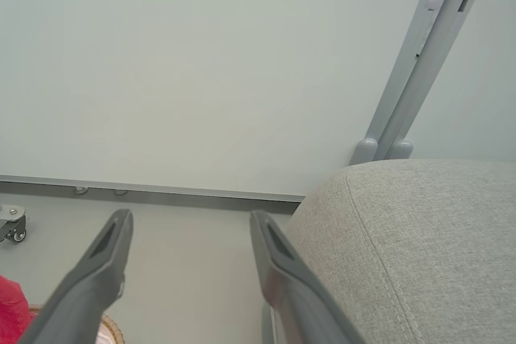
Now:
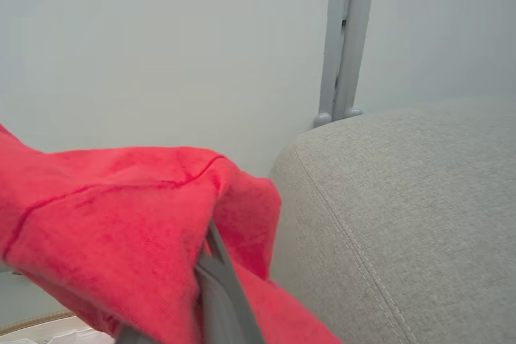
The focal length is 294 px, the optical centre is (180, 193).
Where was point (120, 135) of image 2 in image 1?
[138, 113]
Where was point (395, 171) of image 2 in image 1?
[485, 255]
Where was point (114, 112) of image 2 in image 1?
[137, 86]
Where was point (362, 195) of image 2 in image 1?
[438, 278]
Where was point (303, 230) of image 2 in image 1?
[345, 296]
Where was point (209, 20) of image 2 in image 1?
[272, 3]
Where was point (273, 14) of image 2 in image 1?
[348, 13]
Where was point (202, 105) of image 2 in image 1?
[237, 100]
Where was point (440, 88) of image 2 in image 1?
[502, 142]
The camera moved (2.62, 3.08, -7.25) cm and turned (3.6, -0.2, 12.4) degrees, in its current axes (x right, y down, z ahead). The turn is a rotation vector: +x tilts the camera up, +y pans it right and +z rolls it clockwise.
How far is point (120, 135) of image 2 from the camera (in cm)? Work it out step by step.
Match in image 1: (138, 113)
Lens distortion: small
Without the rotation = (138, 113) rotated by (-3.6, 0.2, -12.4) degrees = (126, 143)
Disparity in y = 143 - 135 = 8 px, too small to triangulate
Depth by eye ≈ 67.4 cm
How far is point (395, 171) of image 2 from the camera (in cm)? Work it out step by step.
Match in image 1: (485, 255)
Lens distortion: too large to triangulate
Depth by eye ≈ 28.0 cm
